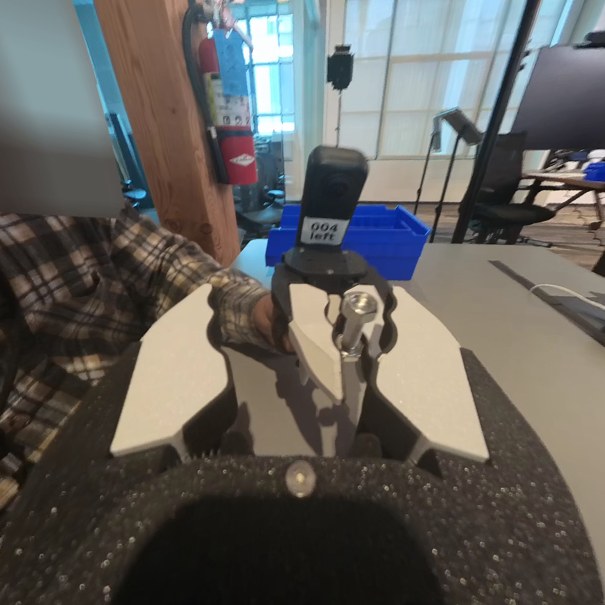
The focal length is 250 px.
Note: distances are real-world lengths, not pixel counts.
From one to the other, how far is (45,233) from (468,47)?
5.769 m

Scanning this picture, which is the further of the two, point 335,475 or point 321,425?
point 321,425

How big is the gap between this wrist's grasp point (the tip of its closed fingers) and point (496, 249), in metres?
0.700

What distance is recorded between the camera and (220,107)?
0.612 meters

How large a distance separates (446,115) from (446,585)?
216.8cm

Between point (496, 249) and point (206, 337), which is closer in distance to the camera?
point (206, 337)

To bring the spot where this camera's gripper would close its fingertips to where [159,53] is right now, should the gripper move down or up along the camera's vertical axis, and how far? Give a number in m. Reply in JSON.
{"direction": "up", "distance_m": 0.528}

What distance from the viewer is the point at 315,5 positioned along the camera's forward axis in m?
3.020

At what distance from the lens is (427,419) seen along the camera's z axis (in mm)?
64

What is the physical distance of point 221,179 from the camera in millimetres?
697

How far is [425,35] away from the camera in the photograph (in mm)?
3742

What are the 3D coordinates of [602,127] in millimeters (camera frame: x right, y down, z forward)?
(3541, -2067, 2992)

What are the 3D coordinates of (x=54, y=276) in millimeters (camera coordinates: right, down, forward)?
(-266, -28, 273)

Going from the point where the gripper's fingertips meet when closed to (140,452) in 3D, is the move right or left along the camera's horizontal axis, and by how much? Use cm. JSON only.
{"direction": "left", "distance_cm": 3.6}

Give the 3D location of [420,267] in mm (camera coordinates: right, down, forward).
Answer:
(256, -75, 550)

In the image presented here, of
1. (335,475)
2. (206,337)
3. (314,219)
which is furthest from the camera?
(314,219)

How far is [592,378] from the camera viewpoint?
0.942ft

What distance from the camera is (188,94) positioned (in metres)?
0.588

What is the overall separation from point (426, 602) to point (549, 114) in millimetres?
4697

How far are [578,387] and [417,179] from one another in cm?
524.7

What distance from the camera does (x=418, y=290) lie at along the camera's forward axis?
0.466 meters

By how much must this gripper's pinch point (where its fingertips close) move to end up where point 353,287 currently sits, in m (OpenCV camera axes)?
(0.041, -0.003, 0.060)

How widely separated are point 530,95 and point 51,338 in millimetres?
4602

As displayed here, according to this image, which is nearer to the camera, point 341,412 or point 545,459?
point 545,459

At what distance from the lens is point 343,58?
2.648 meters

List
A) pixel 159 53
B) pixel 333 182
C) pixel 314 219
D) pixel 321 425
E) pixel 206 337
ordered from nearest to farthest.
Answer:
pixel 206 337
pixel 333 182
pixel 314 219
pixel 321 425
pixel 159 53

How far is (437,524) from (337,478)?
0.018 m
